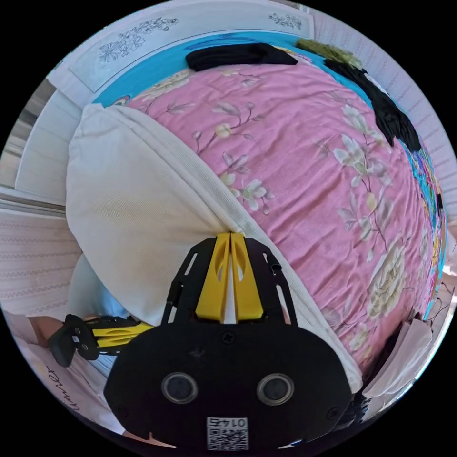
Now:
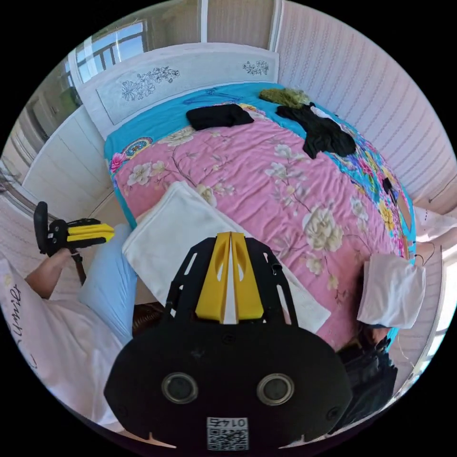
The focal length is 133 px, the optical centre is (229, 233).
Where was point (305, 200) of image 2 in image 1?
[386, 229]
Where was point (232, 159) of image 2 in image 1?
[262, 114]
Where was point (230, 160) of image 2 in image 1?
[259, 116]
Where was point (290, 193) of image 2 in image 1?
[370, 211]
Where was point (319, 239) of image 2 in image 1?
[381, 301]
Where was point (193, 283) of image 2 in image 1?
on the gripper
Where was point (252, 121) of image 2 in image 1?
[294, 62]
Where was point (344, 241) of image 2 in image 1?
[401, 296]
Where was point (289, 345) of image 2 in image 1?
on the gripper
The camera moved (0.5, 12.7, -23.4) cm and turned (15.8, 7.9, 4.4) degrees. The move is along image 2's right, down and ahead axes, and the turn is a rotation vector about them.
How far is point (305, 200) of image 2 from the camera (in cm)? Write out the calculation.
Same point in image 1: (386, 229)
Lens distortion: too large to triangulate
Estimated depth ≈ 41.0 cm
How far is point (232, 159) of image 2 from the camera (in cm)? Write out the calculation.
Same point in image 1: (262, 114)
Lens distortion: too large to triangulate
Estimated depth ≈ 43.9 cm
